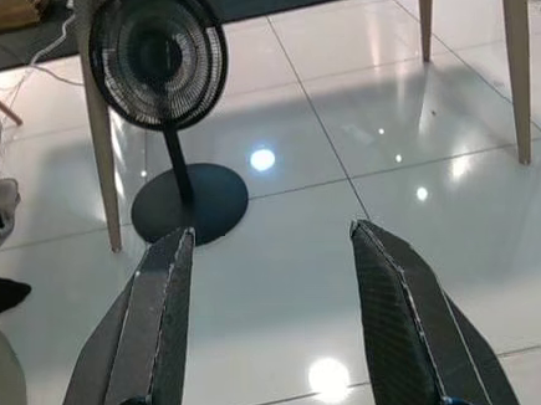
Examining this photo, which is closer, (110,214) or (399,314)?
(399,314)

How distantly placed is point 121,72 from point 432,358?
1.014 metres

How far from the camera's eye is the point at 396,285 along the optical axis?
3.41 inches

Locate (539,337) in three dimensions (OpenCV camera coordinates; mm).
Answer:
(481, 241, 963)

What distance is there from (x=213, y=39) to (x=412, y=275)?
1.041 meters

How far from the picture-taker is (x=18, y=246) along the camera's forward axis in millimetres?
1295

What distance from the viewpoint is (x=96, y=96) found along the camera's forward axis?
100.7cm

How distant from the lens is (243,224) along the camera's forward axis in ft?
4.130

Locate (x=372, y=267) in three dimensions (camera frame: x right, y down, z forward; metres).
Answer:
(0.019, 0.012, 0.098)

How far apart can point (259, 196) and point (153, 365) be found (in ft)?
4.094

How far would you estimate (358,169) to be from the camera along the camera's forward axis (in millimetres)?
1352

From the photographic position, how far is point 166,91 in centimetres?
103.1

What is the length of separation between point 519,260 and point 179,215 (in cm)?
76.8

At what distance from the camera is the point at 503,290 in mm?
1040

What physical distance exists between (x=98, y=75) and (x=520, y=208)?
3.172 feet

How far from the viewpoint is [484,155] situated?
4.401 ft

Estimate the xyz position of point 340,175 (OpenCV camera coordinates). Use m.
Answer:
(0.180, -0.072, 1.343)

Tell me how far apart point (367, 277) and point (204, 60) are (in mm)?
1018

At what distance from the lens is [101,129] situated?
1060mm
